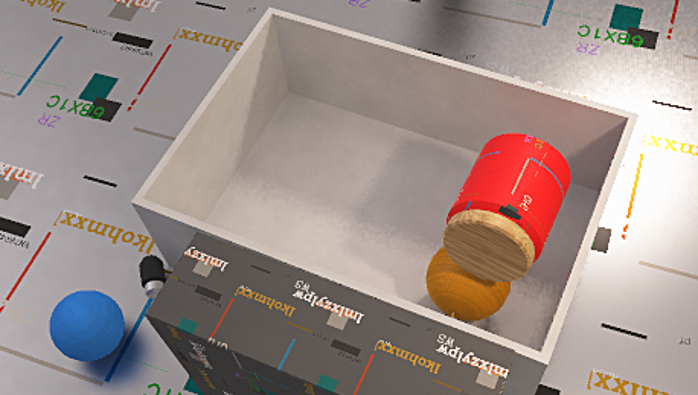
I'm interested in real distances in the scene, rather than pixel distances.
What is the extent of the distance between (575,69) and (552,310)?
1.022 ft

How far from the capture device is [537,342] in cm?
68.0

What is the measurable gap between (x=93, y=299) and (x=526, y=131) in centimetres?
44.6

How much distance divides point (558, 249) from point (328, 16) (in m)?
0.418

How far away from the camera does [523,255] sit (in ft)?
1.903

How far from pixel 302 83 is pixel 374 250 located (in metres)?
0.222

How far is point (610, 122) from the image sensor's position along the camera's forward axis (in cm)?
68.5

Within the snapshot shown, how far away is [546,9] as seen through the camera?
92.2 centimetres

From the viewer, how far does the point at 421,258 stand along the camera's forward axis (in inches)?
29.09

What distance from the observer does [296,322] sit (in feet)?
1.295

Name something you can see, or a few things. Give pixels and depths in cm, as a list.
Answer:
- plug (151, 275): 72.7 cm
- ball (87, 325): 65.9 cm
- box (336, 382): 37.4 cm

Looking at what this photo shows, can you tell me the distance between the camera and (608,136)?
27.54 inches

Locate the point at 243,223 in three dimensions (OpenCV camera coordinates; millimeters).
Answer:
(-111, 28, 778)

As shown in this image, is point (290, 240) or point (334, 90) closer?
point (290, 240)

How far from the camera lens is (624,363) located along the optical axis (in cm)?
66.5

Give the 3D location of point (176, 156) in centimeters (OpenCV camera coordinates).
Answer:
(-16.0, -3.7, 69.1)
